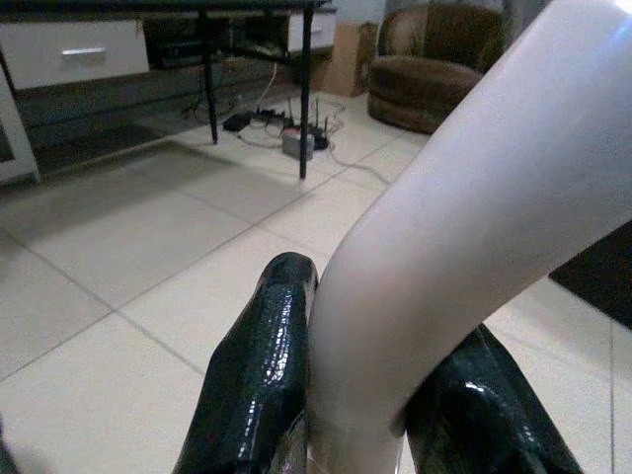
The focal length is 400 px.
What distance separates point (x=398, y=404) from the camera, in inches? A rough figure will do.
3 in or so.
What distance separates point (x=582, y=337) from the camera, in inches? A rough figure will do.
36 in or so.
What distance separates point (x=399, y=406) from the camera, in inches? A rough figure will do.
3 in or so.
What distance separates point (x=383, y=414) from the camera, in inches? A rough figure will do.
3 in or so.
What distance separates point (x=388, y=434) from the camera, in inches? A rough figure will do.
3 in or so.
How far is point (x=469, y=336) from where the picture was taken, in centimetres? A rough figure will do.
Around 6 cm.
